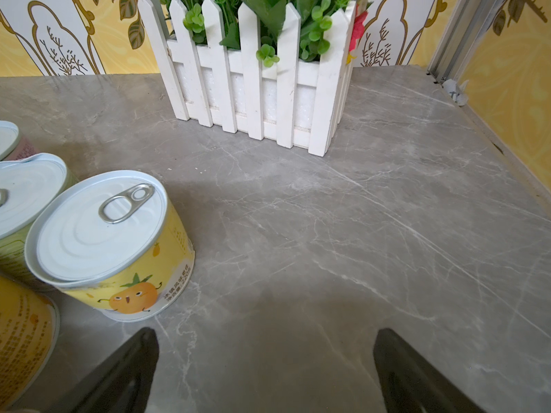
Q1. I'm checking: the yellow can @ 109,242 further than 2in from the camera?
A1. Yes.

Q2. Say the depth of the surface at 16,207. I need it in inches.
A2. 5.4

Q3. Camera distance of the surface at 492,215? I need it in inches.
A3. 8.9

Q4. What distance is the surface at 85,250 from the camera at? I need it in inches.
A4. 4.8

